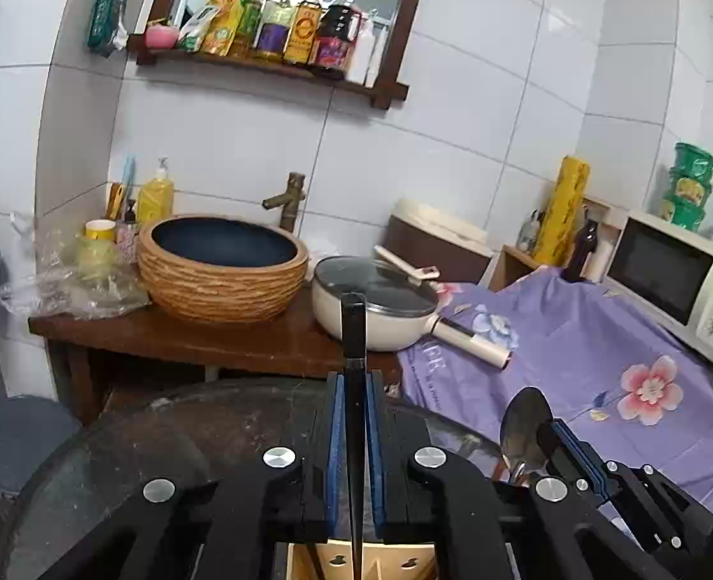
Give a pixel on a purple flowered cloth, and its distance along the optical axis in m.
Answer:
(581, 362), 0.826 m

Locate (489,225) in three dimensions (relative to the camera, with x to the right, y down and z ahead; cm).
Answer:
(44.5, -21.3, 124.3)

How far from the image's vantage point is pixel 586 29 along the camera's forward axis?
3.276 ft

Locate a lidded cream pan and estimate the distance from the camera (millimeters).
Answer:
(377, 311), 752 millimeters

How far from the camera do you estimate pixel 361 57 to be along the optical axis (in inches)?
34.09

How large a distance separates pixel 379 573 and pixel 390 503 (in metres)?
0.259

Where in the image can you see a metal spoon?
(525, 429)

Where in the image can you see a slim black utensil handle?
(355, 362)

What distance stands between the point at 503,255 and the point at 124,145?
4.101 feet

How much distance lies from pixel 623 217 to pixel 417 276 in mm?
678

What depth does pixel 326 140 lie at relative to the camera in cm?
101.9

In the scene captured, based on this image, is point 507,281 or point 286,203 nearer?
point 286,203

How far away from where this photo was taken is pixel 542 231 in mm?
1145

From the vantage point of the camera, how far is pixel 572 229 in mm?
1085

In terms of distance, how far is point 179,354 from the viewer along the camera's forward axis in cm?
67.0

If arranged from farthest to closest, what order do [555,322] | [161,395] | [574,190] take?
[574,190] → [555,322] → [161,395]

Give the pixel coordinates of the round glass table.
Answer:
(135, 464)

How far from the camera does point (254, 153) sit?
0.988 metres

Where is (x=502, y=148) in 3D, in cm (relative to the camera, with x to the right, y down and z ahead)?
(47.0, -45.2, 113.8)

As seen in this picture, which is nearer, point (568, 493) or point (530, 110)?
point (568, 493)

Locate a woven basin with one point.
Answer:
(224,267)

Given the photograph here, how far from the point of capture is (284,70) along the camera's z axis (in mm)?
836

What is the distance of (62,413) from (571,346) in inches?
48.80
